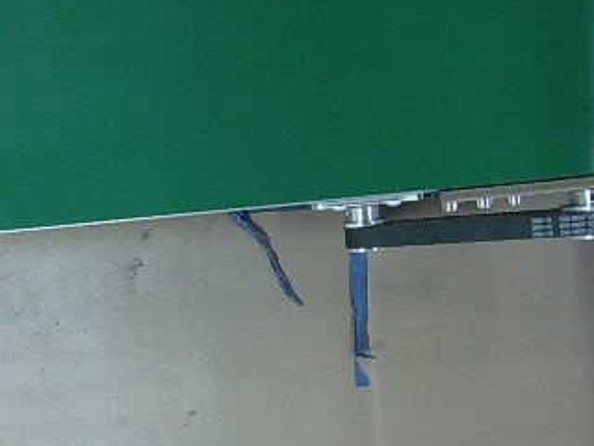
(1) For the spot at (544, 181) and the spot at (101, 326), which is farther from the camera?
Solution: The spot at (101, 326)
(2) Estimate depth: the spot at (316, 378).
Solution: 45.9 centimeters
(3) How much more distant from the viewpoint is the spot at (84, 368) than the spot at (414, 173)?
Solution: 8.5 centimeters
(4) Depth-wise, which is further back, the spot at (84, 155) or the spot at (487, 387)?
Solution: The spot at (487, 387)
